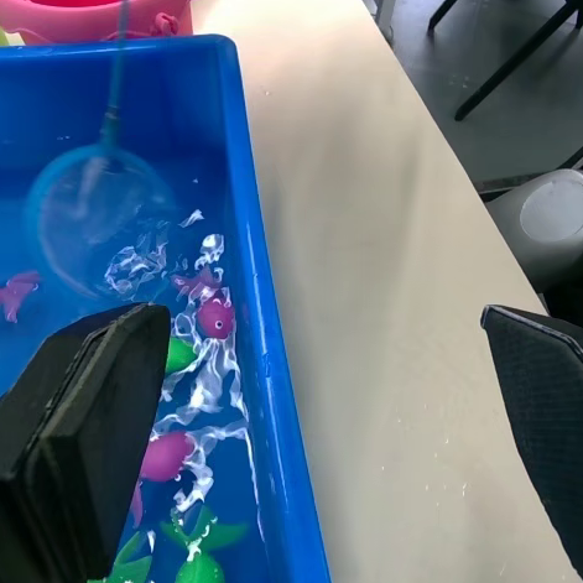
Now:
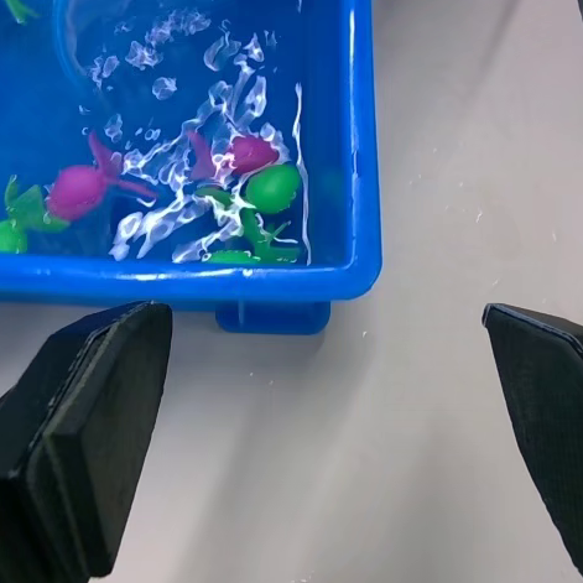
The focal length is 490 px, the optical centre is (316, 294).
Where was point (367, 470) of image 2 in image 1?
out of view
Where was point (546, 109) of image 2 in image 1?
hidden
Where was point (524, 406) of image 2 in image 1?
on the gripper
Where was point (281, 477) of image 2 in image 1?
out of view
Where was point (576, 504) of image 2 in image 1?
on the gripper
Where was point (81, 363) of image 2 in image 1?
on the gripper
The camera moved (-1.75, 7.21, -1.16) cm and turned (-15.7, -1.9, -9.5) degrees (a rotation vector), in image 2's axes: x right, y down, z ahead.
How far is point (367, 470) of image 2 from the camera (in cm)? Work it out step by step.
Same point in image 1: out of view, so can't triangulate
Depth ≈ 20.8 cm
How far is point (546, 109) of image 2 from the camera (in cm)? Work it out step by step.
Same point in image 1: hidden, so can't triangulate
Depth ≈ 27.9 cm
